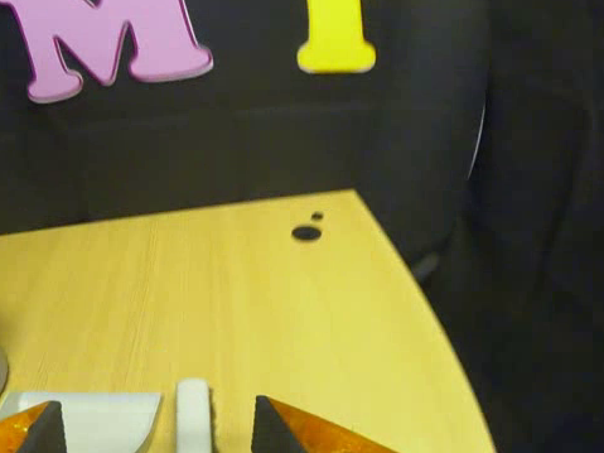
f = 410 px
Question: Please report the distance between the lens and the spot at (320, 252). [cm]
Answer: 71.9 centimeters

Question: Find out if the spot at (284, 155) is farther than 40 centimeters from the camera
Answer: yes

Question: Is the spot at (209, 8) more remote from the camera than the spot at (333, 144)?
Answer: no

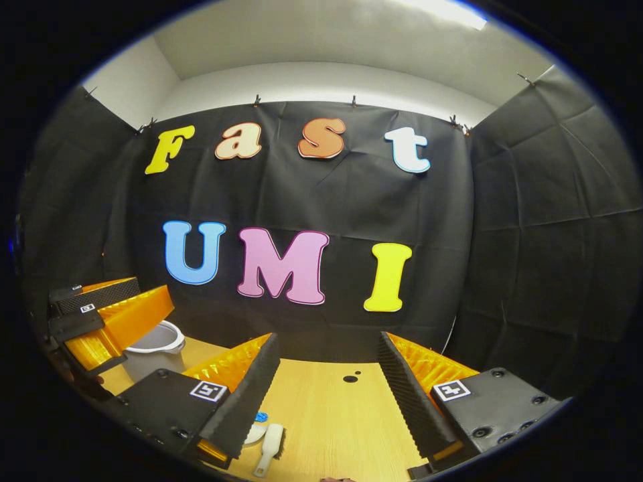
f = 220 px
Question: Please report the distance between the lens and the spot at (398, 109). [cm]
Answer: 93.6 centimeters

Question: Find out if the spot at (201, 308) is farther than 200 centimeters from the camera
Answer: no

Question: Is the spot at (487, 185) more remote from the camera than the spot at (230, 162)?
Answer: no

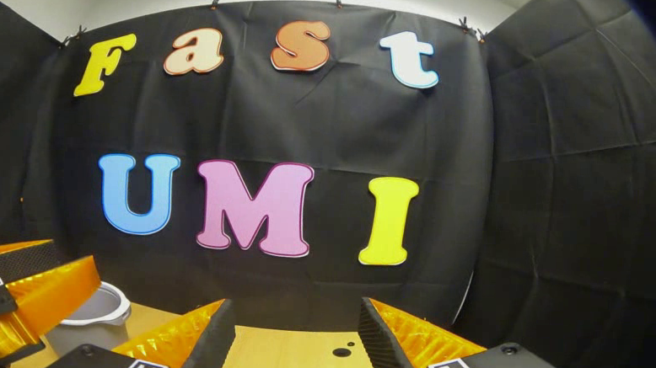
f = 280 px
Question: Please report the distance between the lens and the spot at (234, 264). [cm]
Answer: 76.5 centimeters

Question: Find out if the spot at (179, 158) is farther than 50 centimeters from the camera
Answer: yes

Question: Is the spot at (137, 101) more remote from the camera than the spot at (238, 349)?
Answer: yes

